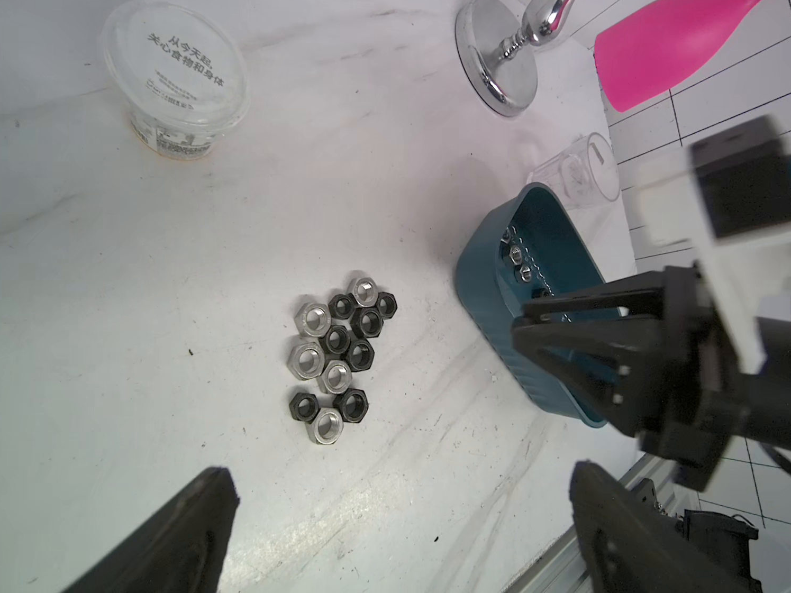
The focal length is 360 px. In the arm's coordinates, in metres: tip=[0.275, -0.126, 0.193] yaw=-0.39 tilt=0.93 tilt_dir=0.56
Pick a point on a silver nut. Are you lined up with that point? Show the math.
Silver nut: at (305, 356)
Where the gripper would land if it went straight down: (223, 416)
Error right in the picture ≈ 0.053 m
Error up in the picture ≈ 0.037 m
Picture right, in the arm's axes = (cos(yaw), sin(yaw)) = (cos(-0.39), sin(-0.39)) = (0.925, -0.380)
Picture up, in the arm's axes = (-sin(yaw), cos(yaw)) = (0.380, 0.925)
Move = error right × picture right + error up × picture up = 0.053 × (0.925, -0.380) + 0.037 × (0.380, 0.925) = (0.063, 0.014) m
Target = tip + move = (0.275, -0.126) + (0.063, 0.014) = (0.338, -0.112) m
Length of the move = √(0.063² + 0.014²) = 0.065 m
Lined up (within 0.02 m)? 0.065 ≥ 0.02, so no
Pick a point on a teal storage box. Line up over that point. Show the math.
Teal storage box: at (492, 290)
Where the gripper would land if it went straight down: (223, 416)
Error right in the picture ≈ 0.202 m
Error up in the picture ≈ 0.093 m
Picture right, in the arm's axes = (cos(yaw), sin(yaw)) = (cos(-0.39), sin(-0.39)) = (0.925, -0.380)
Picture up, in the arm's axes = (-sin(yaw), cos(yaw)) = (0.380, 0.925)
Move = error right × picture right + error up × picture up = 0.202 × (0.925, -0.380) + 0.093 × (0.380, 0.925) = (0.222, 0.009) m
Target = tip + move = (0.275, -0.126) + (0.222, 0.009) = (0.497, -0.117) m
Length of the move = √(0.222² + 0.009²) = 0.222 m
Lined up before moving (within 0.02 m)? 0.222 ≥ 0.02, so no
